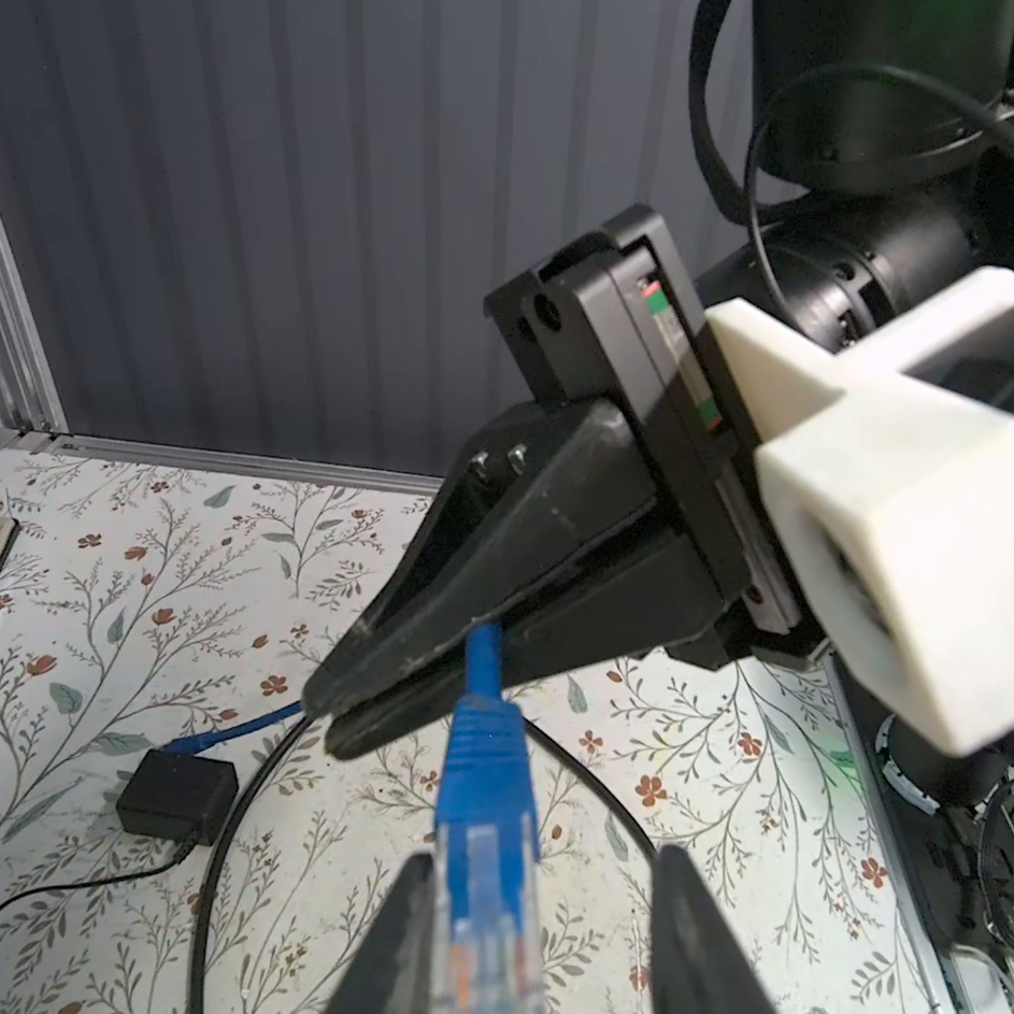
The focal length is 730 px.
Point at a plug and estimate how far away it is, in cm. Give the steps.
Location: (485, 902)
Endpoints: (434, 838), (539, 835)
Span in pixels = √((539 − 434)² + (838 − 835)²) = 105 px
Real span ≈ 1.3 cm
Depth = focal length × real span / span in pixels = 730 × 1.3 / 105 = 9.0 cm
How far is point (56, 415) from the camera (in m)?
0.726
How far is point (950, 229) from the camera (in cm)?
18.3
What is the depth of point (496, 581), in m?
0.136
